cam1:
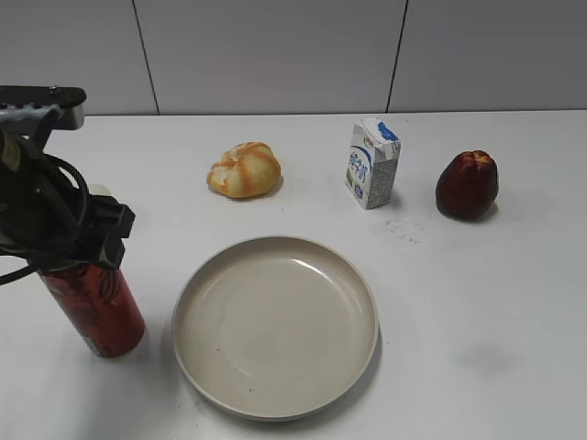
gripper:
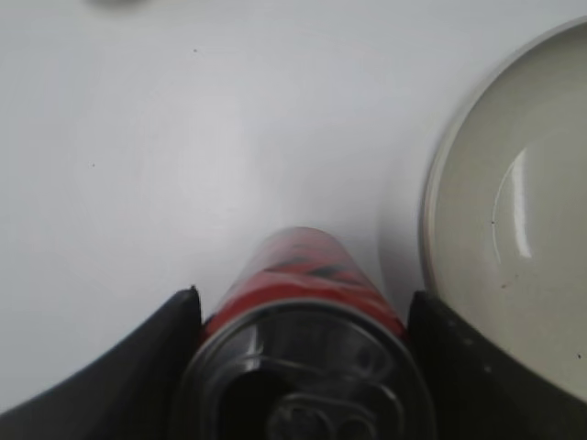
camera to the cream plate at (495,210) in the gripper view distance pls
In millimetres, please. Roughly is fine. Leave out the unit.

230

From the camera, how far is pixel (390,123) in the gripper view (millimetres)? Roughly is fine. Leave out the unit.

232

